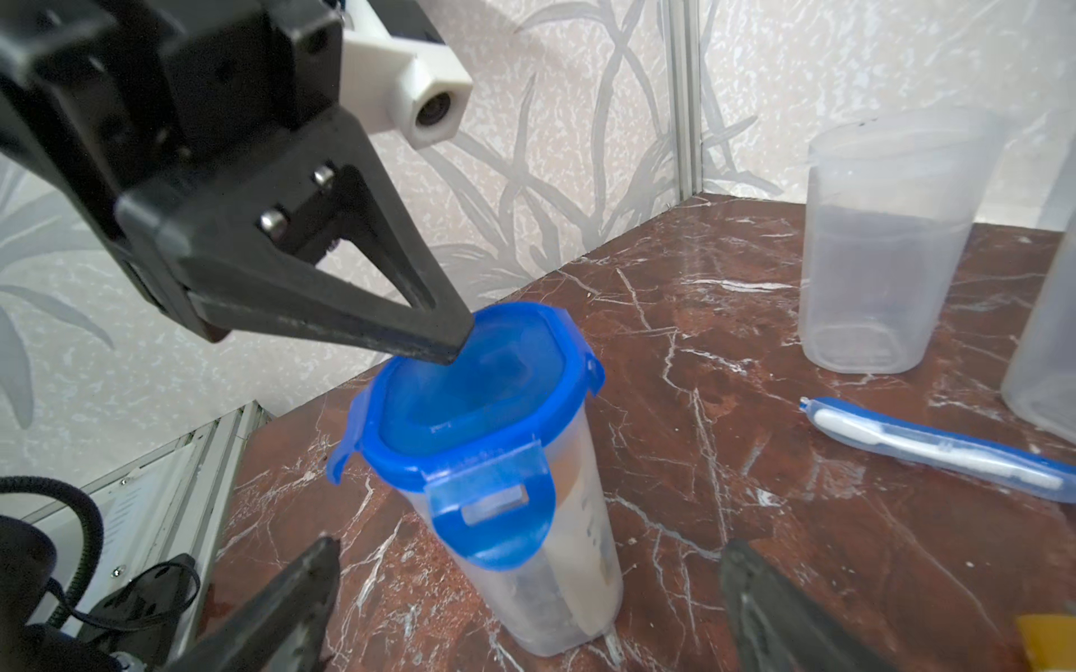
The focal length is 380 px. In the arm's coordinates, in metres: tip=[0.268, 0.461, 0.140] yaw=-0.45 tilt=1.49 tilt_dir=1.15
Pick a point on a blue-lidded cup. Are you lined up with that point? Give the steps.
Blue-lidded cup: at (494, 466)
Where the gripper would land if lowered straight down: (533, 564)
Gap right in the image: about -0.006 m
Gap up in the image: about 0.015 m
Image right, in the arm's axes = (cos(yaw), sin(yaw)) = (cos(-0.45), sin(-0.45)) = (0.900, -0.435)
Image up, in the arm's axes = (-sin(yaw), cos(yaw)) = (0.435, 0.900)
Move = gap right * image right + gap up * image up = -0.006 * (0.900, -0.435) + 0.015 * (0.435, 0.900) = (0.001, 0.016) m
New position = tip + move = (0.268, 0.461) + (0.001, 0.016) = (0.269, 0.477) m
Length of the move = sqrt(0.001^2 + 0.016^2) = 0.016 m
Lined up (within 0.02 m)? 0.016 < 0.02, so yes
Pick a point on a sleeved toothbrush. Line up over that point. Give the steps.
Sleeved toothbrush: at (931, 455)
Where the gripper would land if lowered straight down: (533, 564)
Gap right in the image: about 0.186 m
Gap up in the image: about 0.086 m
Image right, in the arm's axes = (cos(yaw), sin(yaw)) = (cos(-0.45), sin(-0.45)) = (0.900, -0.435)
Image up, in the arm's axes = (-sin(yaw), cos(yaw)) = (0.435, 0.900)
Move = gap right * image right + gap up * image up = 0.186 * (0.900, -0.435) + 0.086 * (0.435, 0.900) = (0.205, -0.004) m
New position = tip + move = (0.268, 0.461) + (0.205, -0.004) = (0.473, 0.457) m
Length of the move = sqrt(0.205^2 + (-0.004)^2) = 0.205 m
Already lined up (within 0.02 m)? 0.205 >= 0.02, so no
